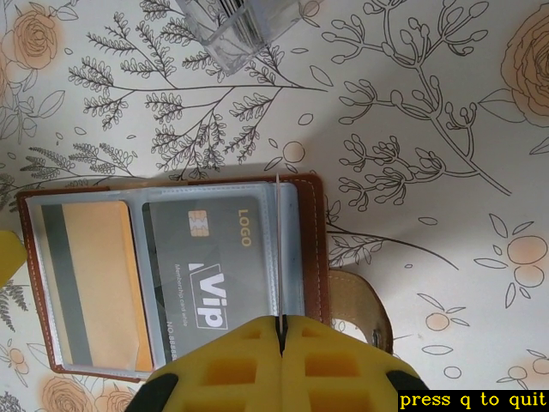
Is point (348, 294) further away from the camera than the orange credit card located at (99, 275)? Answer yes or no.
No.

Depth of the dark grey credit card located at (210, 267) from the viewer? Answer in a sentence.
Looking through the camera, the dark grey credit card located at (210, 267) is about 14.2 cm away.

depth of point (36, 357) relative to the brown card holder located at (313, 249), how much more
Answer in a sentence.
The camera's distance to point (36, 357) is greater than its distance to the brown card holder located at (313, 249) by 6.1 cm.

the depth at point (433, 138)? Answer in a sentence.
In this image, the depth of point (433, 138) is roughly 12.3 cm.

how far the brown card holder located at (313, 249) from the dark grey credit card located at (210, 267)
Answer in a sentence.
The direct distance between the brown card holder located at (313, 249) and the dark grey credit card located at (210, 267) works out to 4.4 cm.

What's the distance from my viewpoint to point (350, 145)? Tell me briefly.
The z-distance from the camera to point (350, 145) is 13.1 cm.

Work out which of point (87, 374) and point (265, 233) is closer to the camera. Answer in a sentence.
Of the two, point (87, 374) and point (265, 233), the one nearest the camera is point (265, 233).

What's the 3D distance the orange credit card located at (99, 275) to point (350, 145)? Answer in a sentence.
Point (350, 145) lies at a distance from the orange credit card located at (99, 275) of about 13.2 cm.

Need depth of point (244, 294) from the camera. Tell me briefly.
The distance between the lens and point (244, 294) is 14.1 cm.

